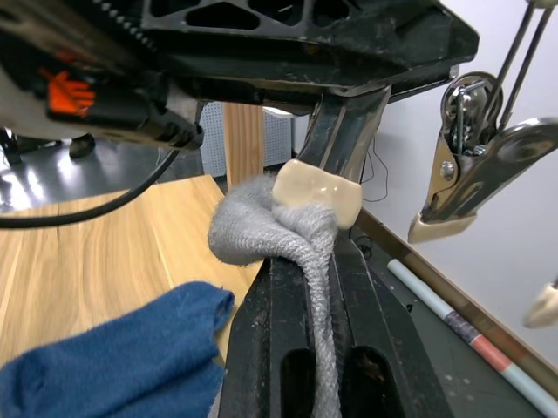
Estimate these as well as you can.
Using depth, how far is the light grey sock @ (261, 231) from the metal clip @ (316, 192)? I need it in mm. Tell me briefly.
Roughly 18 mm.
Using depth, how far is point (325, 179) from point (442, 320)? I need it in mm. Tell me briefly.
Roughly 1148 mm.
Using depth, how far is point (88, 293) from point (312, 106)? I need it in mm. Tell me briefly.
Roughly 328 mm.
Using depth, how far is point (287, 226) from point (232, 239)? I need it in mm. Tell me briefly.
Roughly 14 mm.
Less than 200 mm from the camera: is that where the light grey sock @ (261, 231) is?
Yes
For this image, determine the depth of the metal clip @ (316, 192). I need it in mm. Tell me briefly.
Depth: 86 mm.
